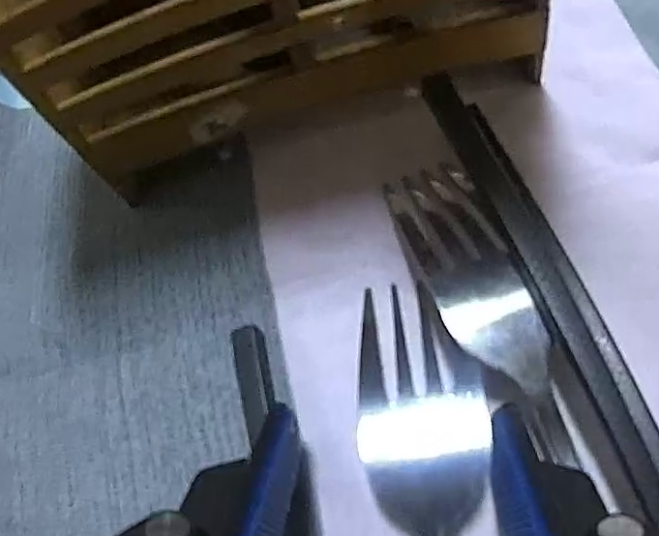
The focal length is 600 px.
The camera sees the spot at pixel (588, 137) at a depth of 15 cm.
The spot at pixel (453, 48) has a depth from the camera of 15 cm.
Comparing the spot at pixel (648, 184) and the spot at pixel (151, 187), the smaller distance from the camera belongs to the spot at pixel (648, 184).
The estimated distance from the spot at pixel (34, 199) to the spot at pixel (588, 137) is 18 cm.
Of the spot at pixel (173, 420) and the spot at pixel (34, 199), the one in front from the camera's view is the spot at pixel (173, 420).
